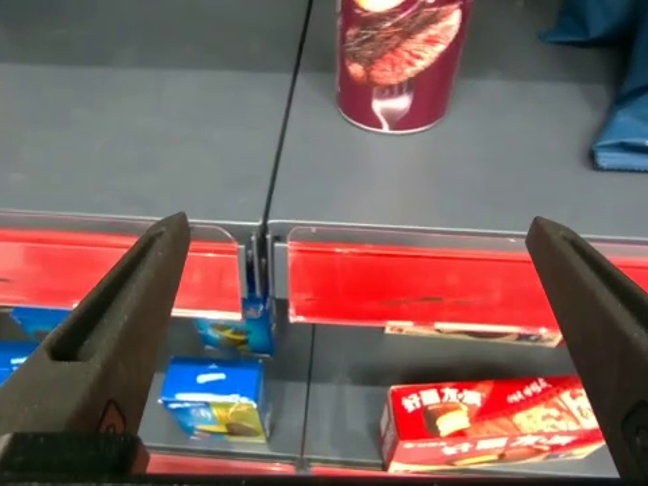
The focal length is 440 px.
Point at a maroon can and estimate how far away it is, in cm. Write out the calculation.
Location: (400, 61)
Endpoints: (338, 66), (456, 66)
Span in pixels = 456 - 338 = 118 px
Physical span ≈ 6.6 cm
Distance from the camera = focal length × physical span / span in pixels = 440 × 6.6 / 118 = 24.6 cm
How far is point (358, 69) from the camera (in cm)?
24.1
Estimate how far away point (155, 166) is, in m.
0.244
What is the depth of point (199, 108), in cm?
27.7
